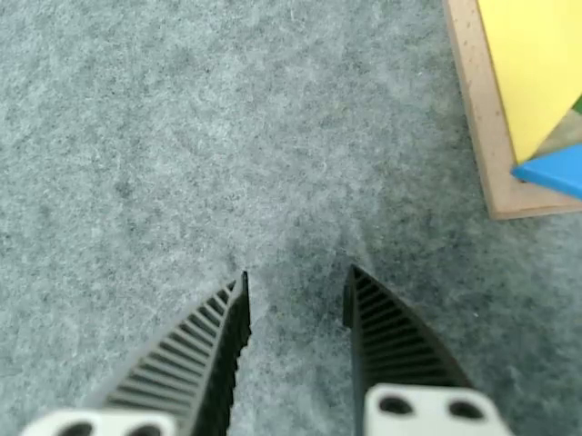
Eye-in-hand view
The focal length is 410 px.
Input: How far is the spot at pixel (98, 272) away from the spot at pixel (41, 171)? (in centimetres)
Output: 5.1cm
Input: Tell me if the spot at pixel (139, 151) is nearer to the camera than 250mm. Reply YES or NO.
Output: YES
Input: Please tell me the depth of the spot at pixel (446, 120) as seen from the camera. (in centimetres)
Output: 15.2cm
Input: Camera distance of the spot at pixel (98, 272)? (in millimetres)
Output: 166mm
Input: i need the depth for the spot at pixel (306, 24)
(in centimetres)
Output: 16.6cm
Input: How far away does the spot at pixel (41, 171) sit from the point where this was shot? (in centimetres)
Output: 17.5cm
